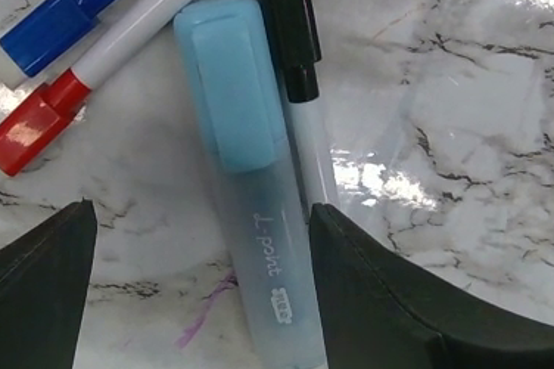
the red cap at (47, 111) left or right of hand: Left.
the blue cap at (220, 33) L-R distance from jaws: 5 mm right.
